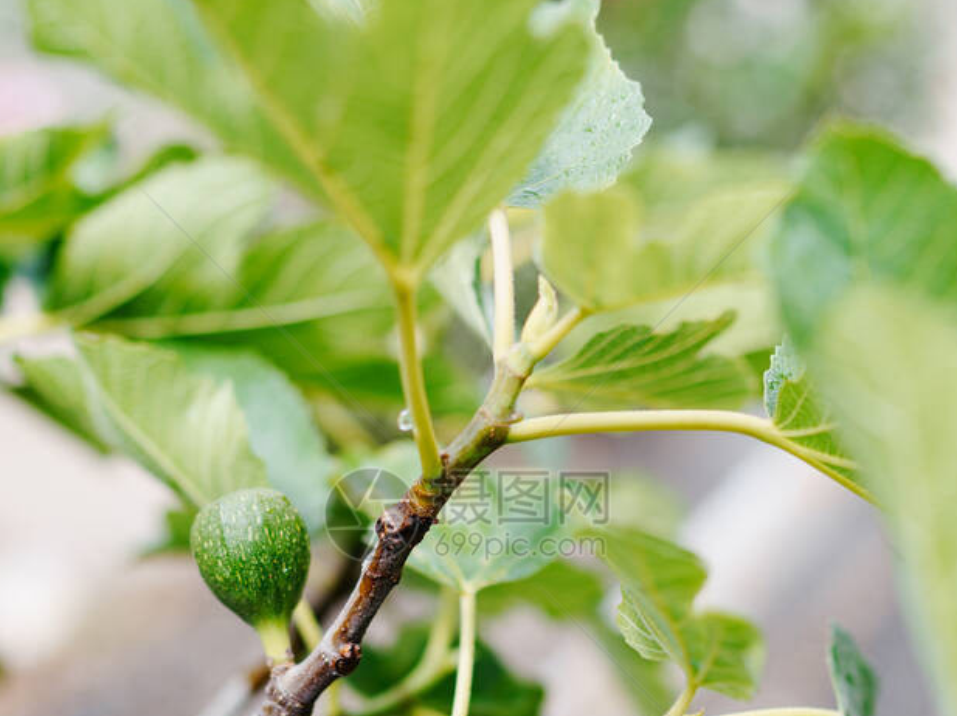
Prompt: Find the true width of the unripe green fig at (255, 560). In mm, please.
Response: Roughly 22 millimetres

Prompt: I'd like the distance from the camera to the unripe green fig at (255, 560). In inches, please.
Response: Roughly 10.6 inches

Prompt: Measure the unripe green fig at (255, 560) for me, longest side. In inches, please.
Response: Roughly 1.3 inches

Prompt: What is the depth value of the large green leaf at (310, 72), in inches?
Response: Roughly 7.1 inches

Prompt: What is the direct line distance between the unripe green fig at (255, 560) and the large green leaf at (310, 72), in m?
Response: Roughly 0.113 metres

